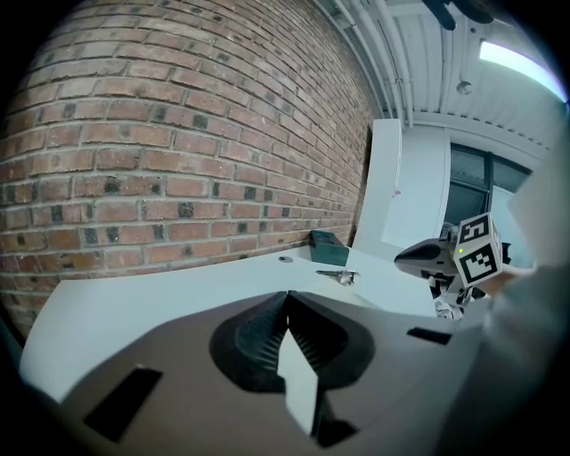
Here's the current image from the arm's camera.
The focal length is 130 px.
**What's the depth to pixel [255, 161]? Roughly is fine.**
From the lens, pixel [255, 161] is about 411 millimetres away.

**Does the clip at [338, 276] appear closer to the camera than pixel [404, 176] in this picture? Yes or no?**
yes

**Let me know whether pixel [260, 128] is farther from the camera than 160 millimetres. Yes or no?**
yes

**What's the distance between the clip at [338, 276] and pixel [255, 161]? Roughly is fine.**
A straight line from the clip at [338, 276] to pixel [255, 161] would be 478 millimetres long.

**What is the true 3D distance from pixel [310, 199] to pixel [260, 128]? Roughly is fine.**
The distance separating pixel [310, 199] and pixel [260, 128] is roughly 408 millimetres.

**Depth-wise, pixel [346, 284] or pixel [329, 195]: which comes first?**
Comparing pixel [346, 284] with pixel [329, 195], the nearer to the camera is pixel [346, 284].

**Looking at this photo, what's the depth of pixel [293, 266]? Roughly is fine.**
The camera depth at pixel [293, 266] is 470 millimetres.

**What's the camera depth reading for pixel [310, 199]? Roughly is fine.**
The camera depth at pixel [310, 199] is 681 millimetres.

